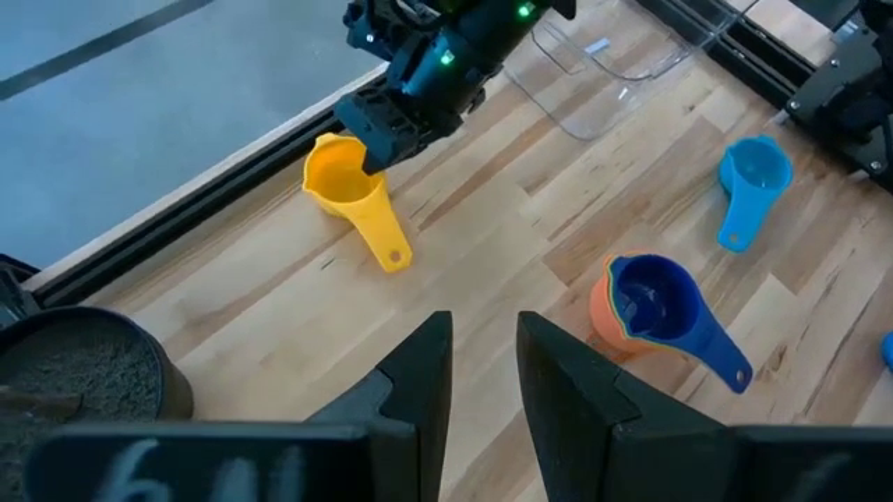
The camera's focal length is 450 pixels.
Q: How much further along its pointing direction must the tool tip go to reach the level of the handle?
A: roughly 28.0 centimetres
Q: quick check: the handle left or right of the tool tip
A: left
